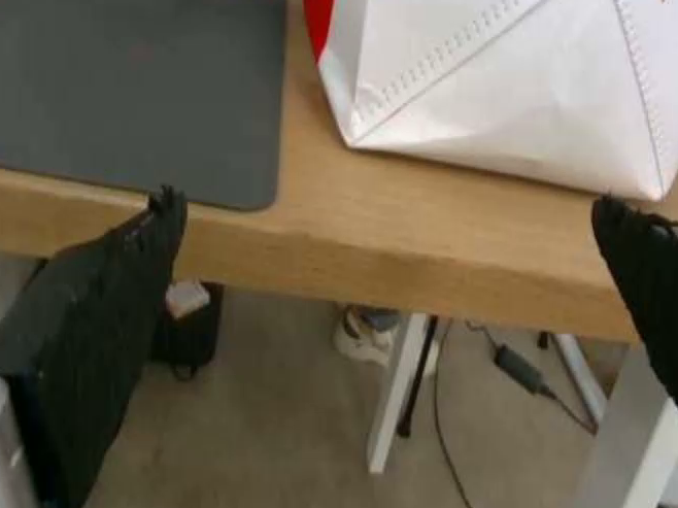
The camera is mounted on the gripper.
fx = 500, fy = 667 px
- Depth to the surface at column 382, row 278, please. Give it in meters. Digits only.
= 0.19
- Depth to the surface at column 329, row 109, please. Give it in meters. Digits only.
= 0.28
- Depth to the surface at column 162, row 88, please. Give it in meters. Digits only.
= 0.26
